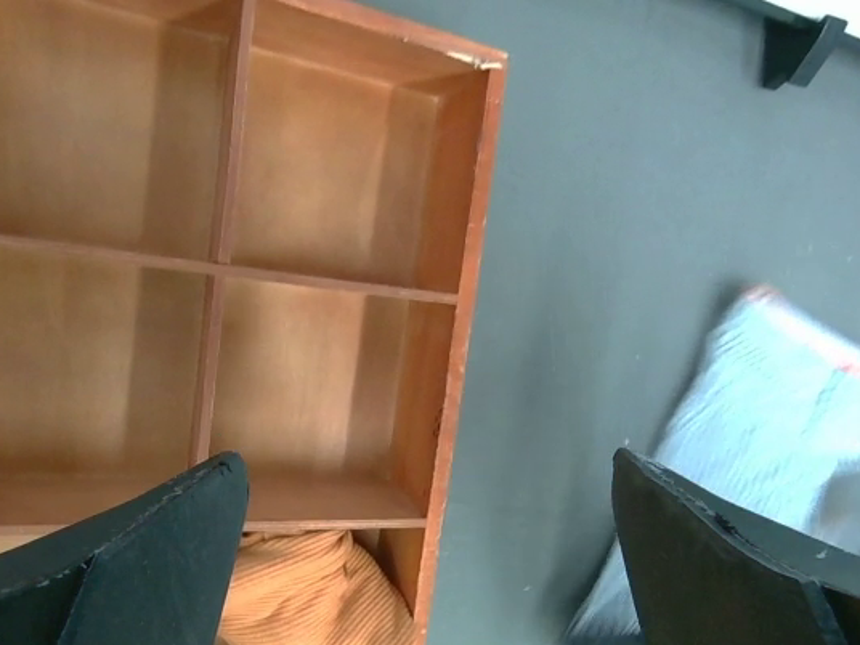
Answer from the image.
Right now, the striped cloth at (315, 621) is 4 inches from the gripper tips.
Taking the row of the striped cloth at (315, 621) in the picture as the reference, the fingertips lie above it.
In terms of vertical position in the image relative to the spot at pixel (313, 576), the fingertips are further up.
